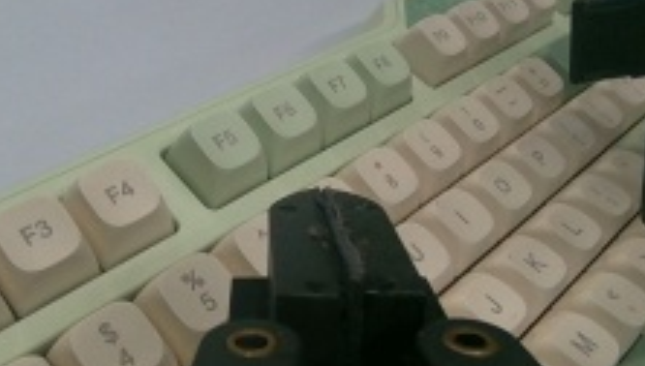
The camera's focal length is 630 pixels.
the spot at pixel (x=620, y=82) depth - 21.4 centimeters
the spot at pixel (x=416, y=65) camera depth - 19.4 centimeters
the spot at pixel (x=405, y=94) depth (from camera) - 18.2 centimeters
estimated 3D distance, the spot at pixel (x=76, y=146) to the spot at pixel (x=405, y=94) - 9.6 centimeters
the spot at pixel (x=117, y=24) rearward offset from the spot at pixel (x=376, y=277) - 14.5 centimeters
